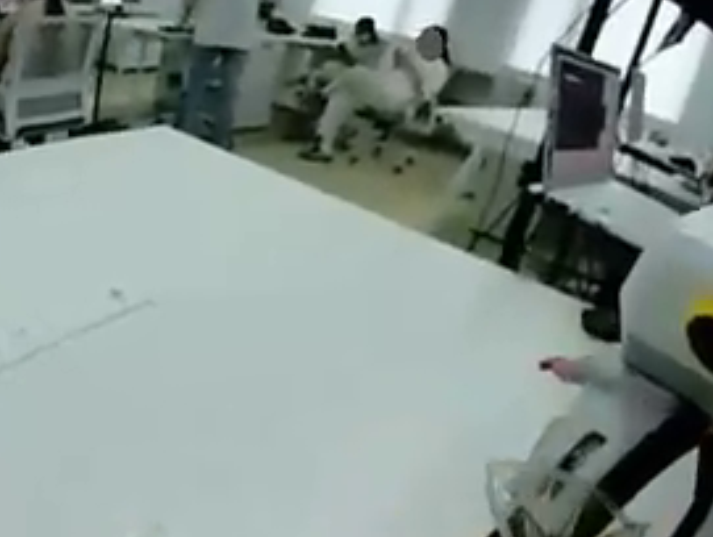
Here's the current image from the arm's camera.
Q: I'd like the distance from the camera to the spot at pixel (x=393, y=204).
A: About 3.42 m
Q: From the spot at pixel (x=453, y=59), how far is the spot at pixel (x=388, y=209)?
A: About 2.26 m
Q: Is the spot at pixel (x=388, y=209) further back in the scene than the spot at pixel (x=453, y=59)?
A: Nope
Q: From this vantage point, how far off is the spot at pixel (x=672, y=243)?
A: About 0.11 m
